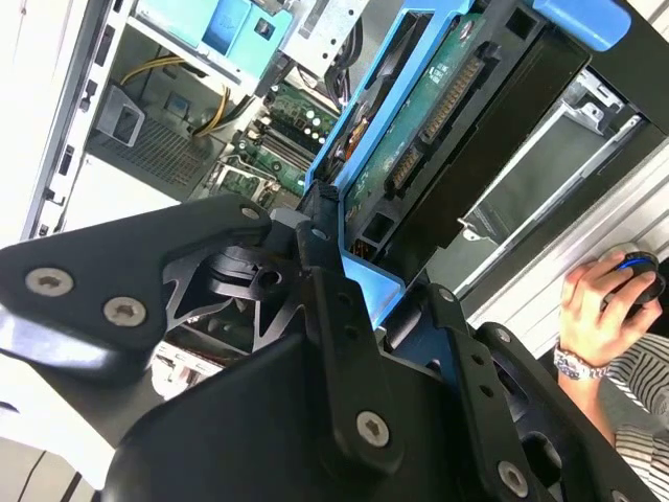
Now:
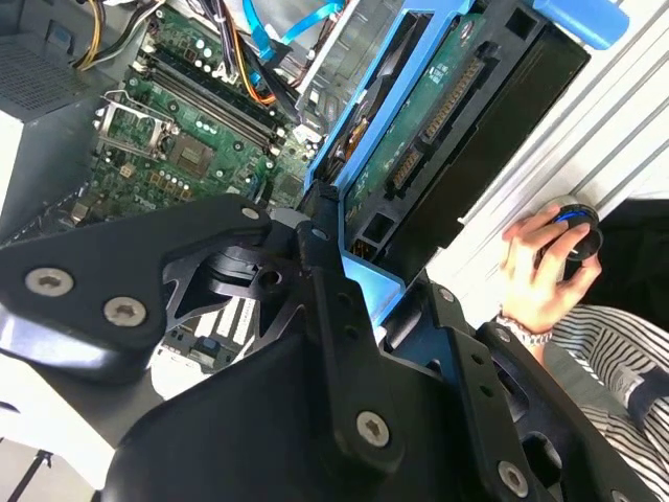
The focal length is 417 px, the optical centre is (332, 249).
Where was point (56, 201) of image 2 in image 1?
hidden
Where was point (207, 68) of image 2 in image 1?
[315, 135]
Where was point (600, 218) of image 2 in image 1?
[659, 261]
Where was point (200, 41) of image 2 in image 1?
[310, 111]
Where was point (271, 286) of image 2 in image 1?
on the gripper
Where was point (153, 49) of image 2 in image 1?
[269, 120]
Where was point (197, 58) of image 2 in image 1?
[306, 126]
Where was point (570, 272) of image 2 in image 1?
[631, 313]
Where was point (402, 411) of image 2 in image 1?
on the gripper
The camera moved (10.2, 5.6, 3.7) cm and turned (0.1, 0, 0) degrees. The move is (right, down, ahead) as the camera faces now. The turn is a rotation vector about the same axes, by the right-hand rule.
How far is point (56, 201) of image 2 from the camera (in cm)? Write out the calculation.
In image 1: hidden, so can't triangulate
Depth ≈ 43.5 cm
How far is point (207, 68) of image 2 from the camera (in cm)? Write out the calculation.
In image 1: (315, 135)
Lens distortion: small
Corrected for the turn = (315, 135) rotated by (-0.1, 0, 0) degrees = (315, 136)
Shift in x = 315 − 207 = 108 px
Pixels from centre = 315 − 332 = -17 px
Depth = (focal length × move right − pixels from centre × move ahead) ÷ shift = (417 × 10.2 − (-17) × 3.7) ÷ 108 = (4253.4 − (-62.9)) ÷ 108 = 4316.3 ÷ 108 = 40.0 cm
